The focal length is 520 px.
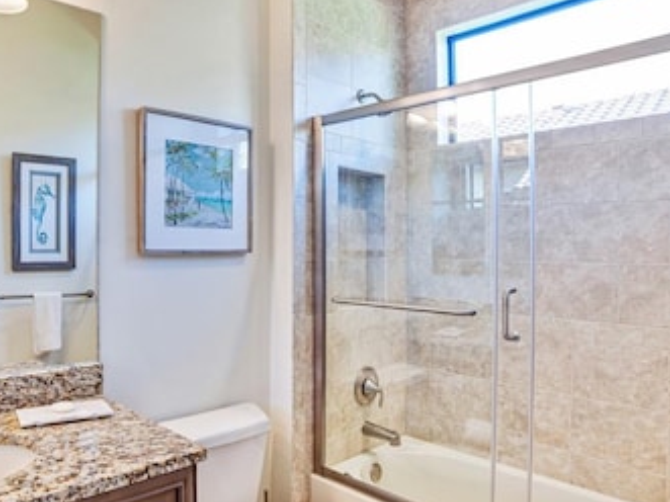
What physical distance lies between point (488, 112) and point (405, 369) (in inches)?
45.7

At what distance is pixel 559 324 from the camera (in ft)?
7.56

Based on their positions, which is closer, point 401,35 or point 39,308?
point 39,308

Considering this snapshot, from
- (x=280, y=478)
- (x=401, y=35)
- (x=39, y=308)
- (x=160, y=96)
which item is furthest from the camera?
(x=401, y=35)

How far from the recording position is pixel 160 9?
1.67m

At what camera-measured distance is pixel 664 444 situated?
6.95 feet

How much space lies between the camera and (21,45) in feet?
4.35

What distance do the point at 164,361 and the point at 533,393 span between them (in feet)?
5.04

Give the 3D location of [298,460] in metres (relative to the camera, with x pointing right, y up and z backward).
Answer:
(-0.16, -0.84, -2.06)

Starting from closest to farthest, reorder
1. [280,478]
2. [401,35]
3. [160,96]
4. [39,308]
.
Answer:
1. [39,308]
2. [160,96]
3. [280,478]
4. [401,35]

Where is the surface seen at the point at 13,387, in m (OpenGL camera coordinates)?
(-0.88, -0.38, -1.26)

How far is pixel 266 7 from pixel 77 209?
1160 millimetres

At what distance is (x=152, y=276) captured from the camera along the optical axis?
5.39 feet

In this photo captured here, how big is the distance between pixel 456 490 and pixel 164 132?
1804 mm

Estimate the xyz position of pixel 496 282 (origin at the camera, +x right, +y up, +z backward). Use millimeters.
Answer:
(618, -129, -2271)

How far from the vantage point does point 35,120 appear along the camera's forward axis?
1353 millimetres

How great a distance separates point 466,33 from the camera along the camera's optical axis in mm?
2649

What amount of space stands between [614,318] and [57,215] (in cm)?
204

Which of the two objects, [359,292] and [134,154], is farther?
[359,292]

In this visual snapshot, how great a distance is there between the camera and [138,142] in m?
1.59

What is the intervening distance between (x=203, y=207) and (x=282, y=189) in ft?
1.24

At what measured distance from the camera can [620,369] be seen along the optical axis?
220 centimetres

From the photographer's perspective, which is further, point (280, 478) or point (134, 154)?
point (280, 478)
